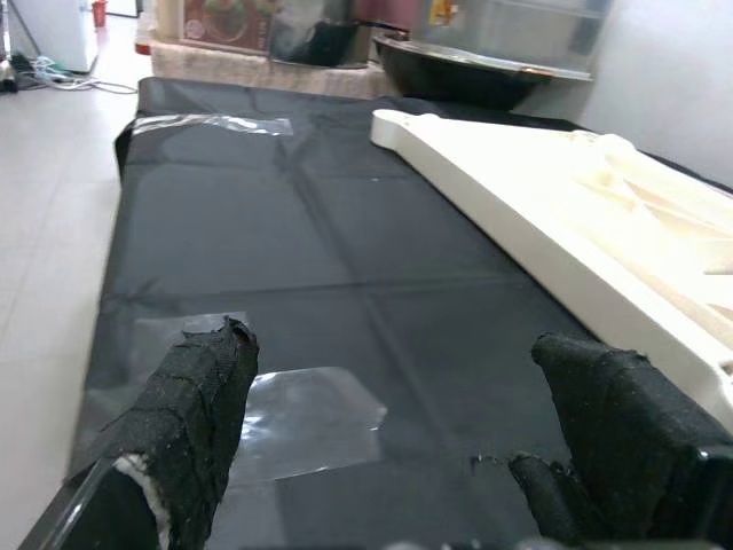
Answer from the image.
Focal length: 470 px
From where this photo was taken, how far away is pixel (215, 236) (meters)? 0.332 m
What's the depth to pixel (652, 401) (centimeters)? 7.0 cm
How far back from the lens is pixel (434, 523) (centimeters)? 18.0 cm
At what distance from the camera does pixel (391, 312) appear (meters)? 0.294 m
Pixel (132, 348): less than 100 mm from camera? no
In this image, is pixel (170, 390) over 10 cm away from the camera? no
